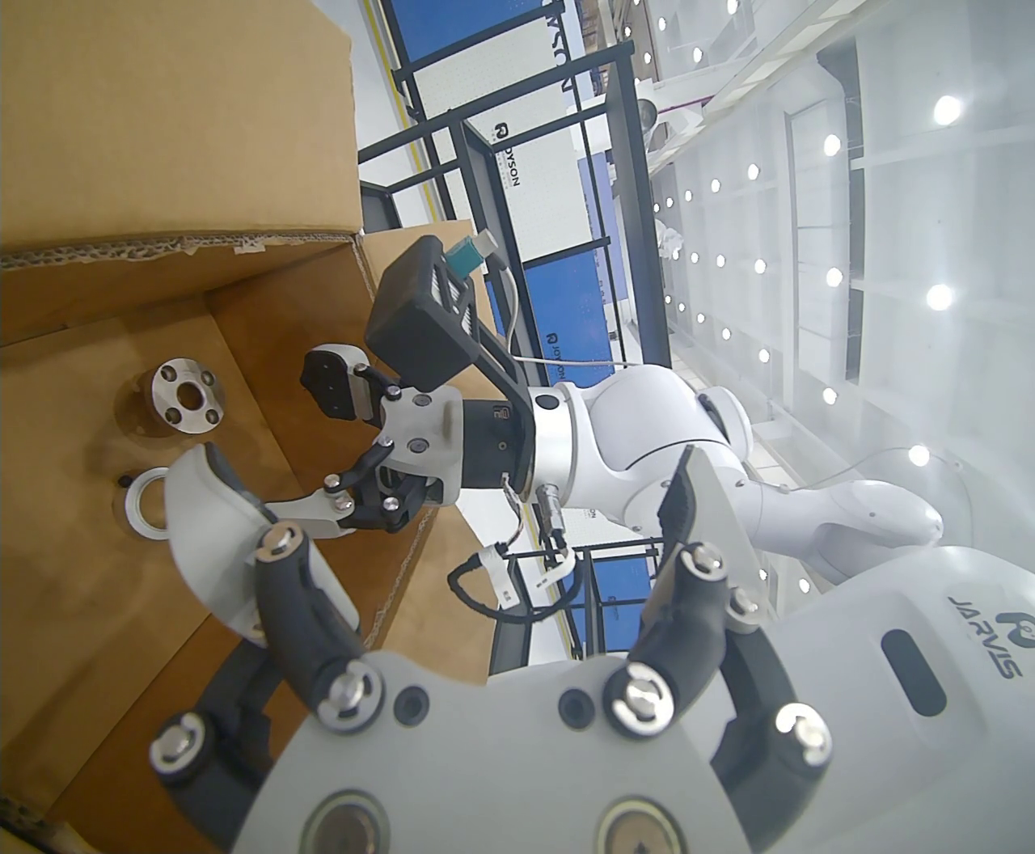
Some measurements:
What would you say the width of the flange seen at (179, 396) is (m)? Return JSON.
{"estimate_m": 0.047}
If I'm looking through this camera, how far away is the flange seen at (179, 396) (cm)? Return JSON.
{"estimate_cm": 27.1}
